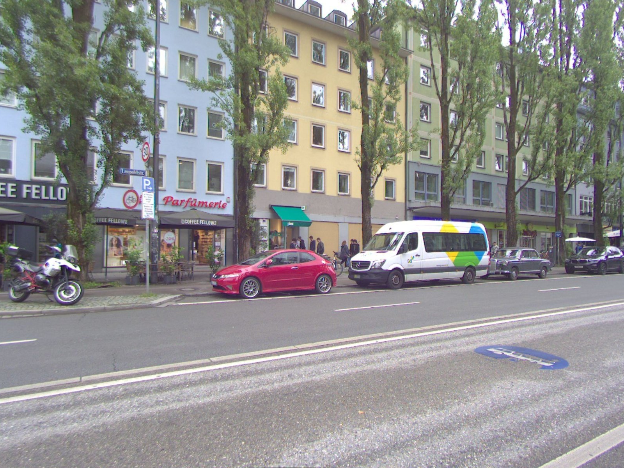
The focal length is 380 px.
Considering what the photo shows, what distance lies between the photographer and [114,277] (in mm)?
15322

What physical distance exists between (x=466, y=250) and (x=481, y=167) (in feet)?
74.4

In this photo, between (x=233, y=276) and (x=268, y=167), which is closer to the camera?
(x=233, y=276)

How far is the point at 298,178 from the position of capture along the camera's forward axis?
25507mm

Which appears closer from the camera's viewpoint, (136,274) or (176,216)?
(176,216)

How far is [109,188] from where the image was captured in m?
19.2

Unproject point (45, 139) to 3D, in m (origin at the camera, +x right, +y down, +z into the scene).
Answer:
(-8.58, -2.92, 11.92)

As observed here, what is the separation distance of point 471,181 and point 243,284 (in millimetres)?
32909

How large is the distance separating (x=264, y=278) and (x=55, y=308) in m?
5.42

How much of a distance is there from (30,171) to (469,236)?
20.8 m

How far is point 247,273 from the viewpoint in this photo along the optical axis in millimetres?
11598

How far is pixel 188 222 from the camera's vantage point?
15.3 metres

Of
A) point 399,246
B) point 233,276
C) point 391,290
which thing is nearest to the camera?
point 233,276

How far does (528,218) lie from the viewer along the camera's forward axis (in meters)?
40.2

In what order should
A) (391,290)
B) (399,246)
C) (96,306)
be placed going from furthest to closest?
(399,246) > (391,290) > (96,306)

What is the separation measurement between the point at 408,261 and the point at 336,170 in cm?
1380

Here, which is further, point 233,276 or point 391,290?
point 391,290

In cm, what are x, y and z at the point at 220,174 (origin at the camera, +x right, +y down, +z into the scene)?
(-548, -341, 2266)

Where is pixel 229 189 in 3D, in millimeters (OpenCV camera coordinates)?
(-4962, -2555, 22867)

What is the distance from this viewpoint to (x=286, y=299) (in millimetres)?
10107

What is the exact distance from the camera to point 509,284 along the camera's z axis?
15151mm

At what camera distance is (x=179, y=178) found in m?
21.5

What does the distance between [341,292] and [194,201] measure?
503 inches
